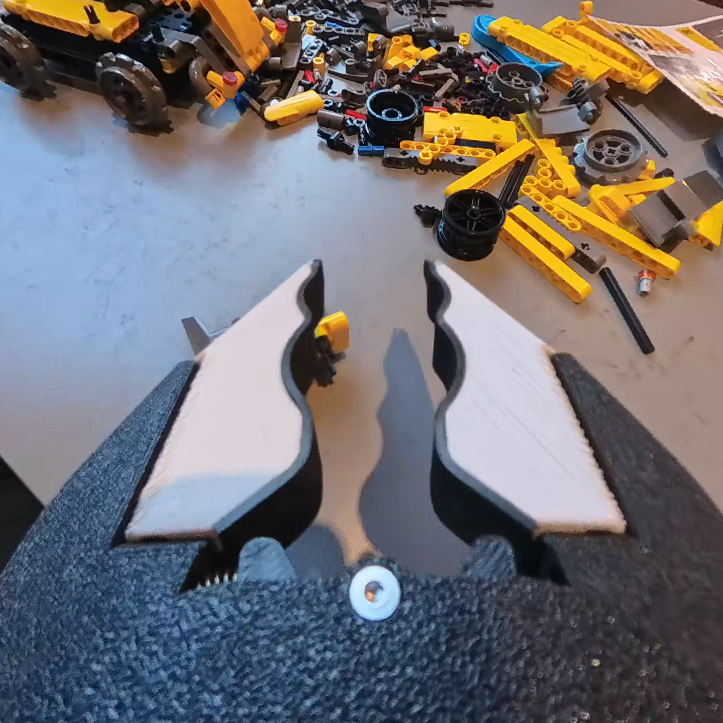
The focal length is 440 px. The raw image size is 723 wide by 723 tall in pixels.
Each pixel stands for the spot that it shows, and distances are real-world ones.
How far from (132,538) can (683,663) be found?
0.070 m

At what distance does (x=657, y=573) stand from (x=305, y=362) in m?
0.073

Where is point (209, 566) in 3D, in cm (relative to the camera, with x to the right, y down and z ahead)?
(-2.0, 2.7, 6.5)

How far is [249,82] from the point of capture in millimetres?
264

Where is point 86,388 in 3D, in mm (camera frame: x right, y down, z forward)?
(-110, 9, 184)

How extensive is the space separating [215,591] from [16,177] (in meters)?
0.272

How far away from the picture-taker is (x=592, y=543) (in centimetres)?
6.3

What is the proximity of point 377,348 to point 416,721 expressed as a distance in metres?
0.153

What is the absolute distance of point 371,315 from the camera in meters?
0.201

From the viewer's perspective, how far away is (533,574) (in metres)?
0.069

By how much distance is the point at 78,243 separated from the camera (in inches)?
8.43

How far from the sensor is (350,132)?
252 mm

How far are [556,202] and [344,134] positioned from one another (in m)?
0.131

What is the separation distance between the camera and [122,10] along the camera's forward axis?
0.776 ft

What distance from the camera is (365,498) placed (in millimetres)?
168

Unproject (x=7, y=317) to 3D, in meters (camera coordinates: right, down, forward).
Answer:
(-0.153, -0.021, 0.196)

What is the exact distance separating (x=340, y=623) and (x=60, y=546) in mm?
40

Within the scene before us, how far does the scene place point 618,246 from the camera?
21.8cm
